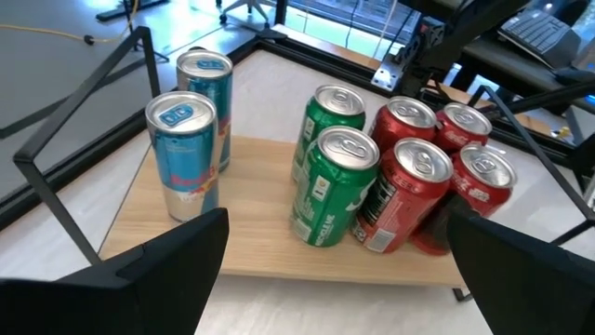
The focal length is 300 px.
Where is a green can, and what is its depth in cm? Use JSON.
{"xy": [339, 167], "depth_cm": 24.4}
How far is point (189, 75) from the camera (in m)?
0.270
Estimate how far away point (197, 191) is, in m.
0.267
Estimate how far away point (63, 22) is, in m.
2.272
